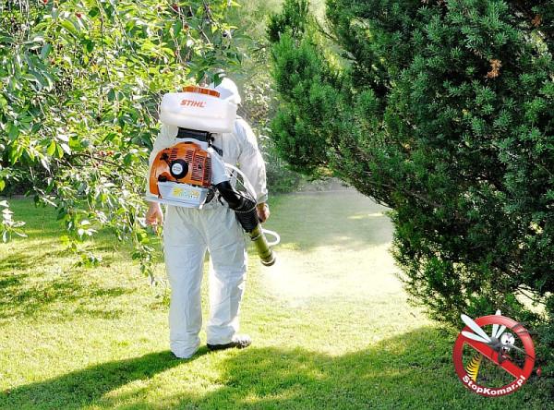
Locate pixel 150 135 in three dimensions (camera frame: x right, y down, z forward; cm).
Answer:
(-77, -42, 413)

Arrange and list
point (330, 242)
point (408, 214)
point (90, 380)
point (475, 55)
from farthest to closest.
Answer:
1. point (330, 242)
2. point (90, 380)
3. point (408, 214)
4. point (475, 55)

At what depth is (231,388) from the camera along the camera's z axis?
3703 mm

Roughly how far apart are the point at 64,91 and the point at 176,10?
1490 mm

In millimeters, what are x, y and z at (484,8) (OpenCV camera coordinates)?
(775, -734, 2545)

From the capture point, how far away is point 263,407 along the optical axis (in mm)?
3451

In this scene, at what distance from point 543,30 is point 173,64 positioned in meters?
2.91

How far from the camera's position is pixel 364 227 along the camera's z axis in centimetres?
967

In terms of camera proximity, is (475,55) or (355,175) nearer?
(475,55)

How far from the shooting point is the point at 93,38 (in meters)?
3.42

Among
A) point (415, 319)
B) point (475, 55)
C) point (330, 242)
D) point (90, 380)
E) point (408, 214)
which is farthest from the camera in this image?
point (330, 242)

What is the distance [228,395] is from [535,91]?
2.16m

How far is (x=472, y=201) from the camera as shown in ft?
9.77

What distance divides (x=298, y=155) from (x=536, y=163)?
1416mm

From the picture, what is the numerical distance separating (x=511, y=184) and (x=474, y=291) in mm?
692

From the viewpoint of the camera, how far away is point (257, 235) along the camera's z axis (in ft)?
13.1

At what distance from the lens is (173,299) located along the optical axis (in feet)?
13.3

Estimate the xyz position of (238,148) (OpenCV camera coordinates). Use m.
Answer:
(-0.22, -0.33, 4.00)

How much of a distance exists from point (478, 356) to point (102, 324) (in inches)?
111

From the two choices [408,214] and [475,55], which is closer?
[475,55]

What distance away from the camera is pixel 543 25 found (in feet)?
8.80

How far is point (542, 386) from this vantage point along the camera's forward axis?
3447mm
